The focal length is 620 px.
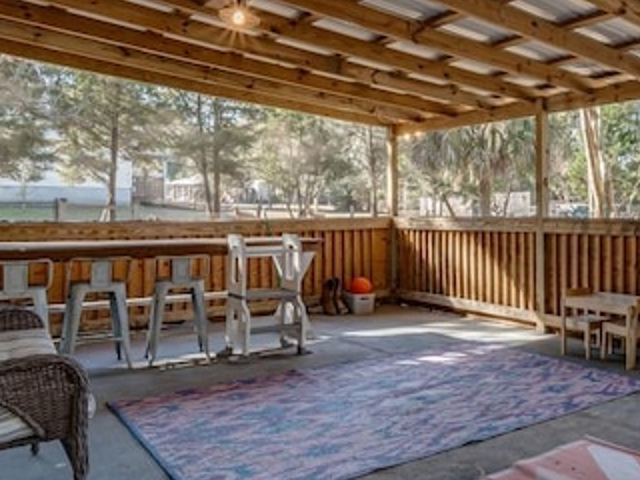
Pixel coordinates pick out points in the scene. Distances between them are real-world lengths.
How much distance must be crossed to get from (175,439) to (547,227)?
4.51 m

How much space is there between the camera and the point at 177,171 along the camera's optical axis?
418 inches

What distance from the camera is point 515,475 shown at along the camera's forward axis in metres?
2.90

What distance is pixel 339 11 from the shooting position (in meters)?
4.37

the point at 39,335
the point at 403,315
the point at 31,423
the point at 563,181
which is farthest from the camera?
the point at 563,181

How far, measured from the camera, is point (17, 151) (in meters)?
10.6

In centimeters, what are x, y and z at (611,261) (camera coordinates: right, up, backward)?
(295, -22, -593)

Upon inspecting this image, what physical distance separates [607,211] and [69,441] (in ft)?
19.2

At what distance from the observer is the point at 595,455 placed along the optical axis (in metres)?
3.06

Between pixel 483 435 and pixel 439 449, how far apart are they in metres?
0.32

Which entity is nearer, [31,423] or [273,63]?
[31,423]

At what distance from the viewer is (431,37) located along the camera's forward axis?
15.8 ft

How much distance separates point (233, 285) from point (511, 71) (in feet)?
10.6

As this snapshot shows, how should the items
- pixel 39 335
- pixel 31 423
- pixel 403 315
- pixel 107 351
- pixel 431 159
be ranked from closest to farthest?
pixel 31 423
pixel 39 335
pixel 107 351
pixel 403 315
pixel 431 159

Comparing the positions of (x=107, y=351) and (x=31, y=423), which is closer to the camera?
(x=31, y=423)

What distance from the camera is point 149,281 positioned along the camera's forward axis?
24.5 feet

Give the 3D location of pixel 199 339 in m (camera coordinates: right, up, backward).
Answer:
(-1.04, -0.88, -6.12)

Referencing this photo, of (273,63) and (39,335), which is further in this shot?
(273,63)

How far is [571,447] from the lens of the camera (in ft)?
10.5

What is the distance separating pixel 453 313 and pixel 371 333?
1695mm

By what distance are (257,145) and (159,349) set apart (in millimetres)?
5754

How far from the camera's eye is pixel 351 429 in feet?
12.4

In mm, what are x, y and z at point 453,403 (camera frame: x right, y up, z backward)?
(904, -1083, -4159)
